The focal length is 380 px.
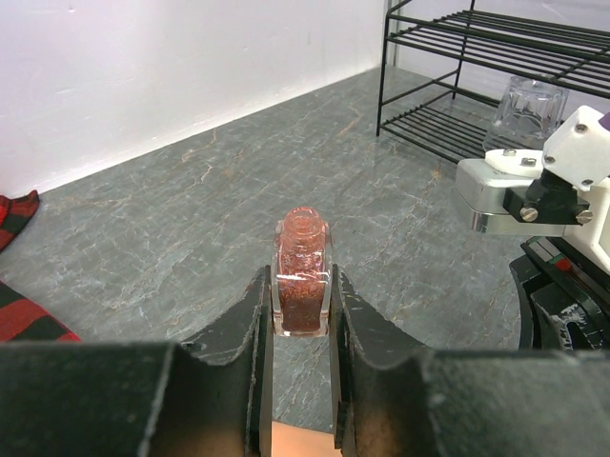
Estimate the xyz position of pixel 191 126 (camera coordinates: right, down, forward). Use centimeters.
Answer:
(-19.8, -17.2, 62.0)

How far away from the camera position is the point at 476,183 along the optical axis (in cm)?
15.3

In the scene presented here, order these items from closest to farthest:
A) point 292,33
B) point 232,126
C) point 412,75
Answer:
point 232,126
point 292,33
point 412,75

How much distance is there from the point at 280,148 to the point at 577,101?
482 mm

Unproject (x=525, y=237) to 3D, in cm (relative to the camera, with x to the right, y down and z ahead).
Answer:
(23.0, 0.9, 39.5)

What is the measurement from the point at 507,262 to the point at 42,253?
50.2 centimetres

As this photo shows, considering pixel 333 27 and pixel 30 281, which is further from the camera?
pixel 333 27

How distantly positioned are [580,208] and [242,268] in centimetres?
30.4

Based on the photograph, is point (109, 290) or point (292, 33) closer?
point (109, 290)

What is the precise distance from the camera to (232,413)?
0.030m

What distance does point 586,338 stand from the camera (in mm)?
151

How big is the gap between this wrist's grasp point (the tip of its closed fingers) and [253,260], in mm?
251

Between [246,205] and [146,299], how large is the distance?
16.2cm

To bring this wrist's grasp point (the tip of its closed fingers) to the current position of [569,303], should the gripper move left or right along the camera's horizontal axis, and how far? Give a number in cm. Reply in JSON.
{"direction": "right", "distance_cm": 11.2}

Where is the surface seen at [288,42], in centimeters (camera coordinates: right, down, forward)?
(-3.9, -33.8, 67.0)

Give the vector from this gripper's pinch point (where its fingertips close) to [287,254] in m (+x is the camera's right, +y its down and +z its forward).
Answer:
(-0.006, -0.010, -0.023)

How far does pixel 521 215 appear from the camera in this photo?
13.9cm

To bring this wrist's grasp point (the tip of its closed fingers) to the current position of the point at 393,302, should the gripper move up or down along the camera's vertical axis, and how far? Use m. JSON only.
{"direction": "down", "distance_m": 0.049}

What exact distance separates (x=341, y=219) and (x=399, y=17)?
26.0 cm

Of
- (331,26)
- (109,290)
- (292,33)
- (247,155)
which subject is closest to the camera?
(109,290)

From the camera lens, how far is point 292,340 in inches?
3.41

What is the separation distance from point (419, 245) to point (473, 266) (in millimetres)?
56

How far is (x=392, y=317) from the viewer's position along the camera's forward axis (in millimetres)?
332

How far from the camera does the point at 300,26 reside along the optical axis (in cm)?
67.0

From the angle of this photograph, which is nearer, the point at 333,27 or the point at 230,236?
the point at 230,236

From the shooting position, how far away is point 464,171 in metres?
0.166

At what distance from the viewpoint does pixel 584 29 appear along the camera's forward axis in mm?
474
